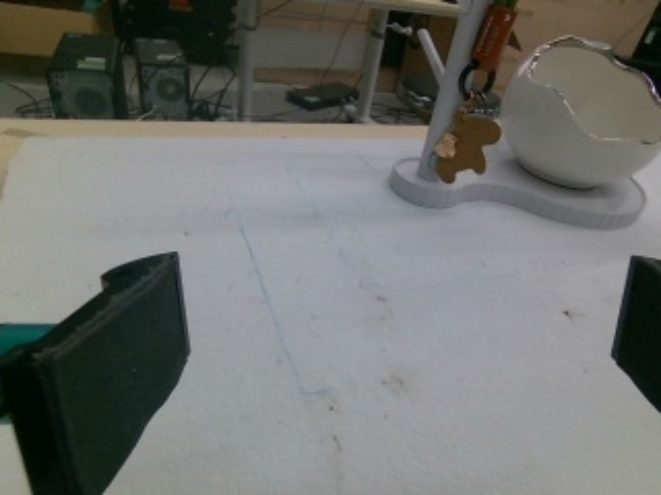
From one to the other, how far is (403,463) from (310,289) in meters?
0.10

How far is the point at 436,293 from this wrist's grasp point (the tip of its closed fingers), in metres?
0.15

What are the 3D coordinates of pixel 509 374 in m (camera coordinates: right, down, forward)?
(0.088, 0.063, 0.216)

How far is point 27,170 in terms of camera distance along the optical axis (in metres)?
0.30

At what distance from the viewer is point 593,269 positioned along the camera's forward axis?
0.30 m

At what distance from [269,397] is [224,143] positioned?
24.6cm

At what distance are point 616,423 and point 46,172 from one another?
0.36m

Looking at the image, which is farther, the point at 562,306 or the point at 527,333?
the point at 562,306

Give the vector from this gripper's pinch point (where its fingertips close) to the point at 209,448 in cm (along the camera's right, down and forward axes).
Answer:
(-6.1, 6.7, 5.6)

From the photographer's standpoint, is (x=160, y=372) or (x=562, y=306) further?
(x=562, y=306)

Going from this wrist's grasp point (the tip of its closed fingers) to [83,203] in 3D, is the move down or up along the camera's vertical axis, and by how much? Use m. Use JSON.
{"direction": "up", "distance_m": 0.035}

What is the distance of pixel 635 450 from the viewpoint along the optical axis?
0.19 metres

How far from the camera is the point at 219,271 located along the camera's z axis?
0.25m

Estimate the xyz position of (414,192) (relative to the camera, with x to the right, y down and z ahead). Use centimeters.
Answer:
(6.4, -4.1, 33.7)

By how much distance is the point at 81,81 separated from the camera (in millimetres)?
1294

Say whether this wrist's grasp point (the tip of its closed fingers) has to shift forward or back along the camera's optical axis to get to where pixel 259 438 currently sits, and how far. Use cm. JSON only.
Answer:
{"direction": "forward", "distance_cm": 6.1}

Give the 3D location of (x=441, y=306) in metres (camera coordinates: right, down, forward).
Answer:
(0.063, 0.033, 0.250)

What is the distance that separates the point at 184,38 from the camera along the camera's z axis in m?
2.50

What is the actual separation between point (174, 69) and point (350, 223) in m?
1.42

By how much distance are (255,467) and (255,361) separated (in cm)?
4.8

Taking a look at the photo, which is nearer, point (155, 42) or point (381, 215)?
point (381, 215)

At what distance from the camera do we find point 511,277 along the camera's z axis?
28.1cm

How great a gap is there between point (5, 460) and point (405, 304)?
180 mm

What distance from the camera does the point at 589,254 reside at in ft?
1.04

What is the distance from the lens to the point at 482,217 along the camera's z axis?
1.114ft

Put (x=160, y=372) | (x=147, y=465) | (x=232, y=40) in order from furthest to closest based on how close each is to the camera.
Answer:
1. (x=232, y=40)
2. (x=147, y=465)
3. (x=160, y=372)

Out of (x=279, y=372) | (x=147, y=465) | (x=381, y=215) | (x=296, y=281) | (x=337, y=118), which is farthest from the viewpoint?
(x=337, y=118)
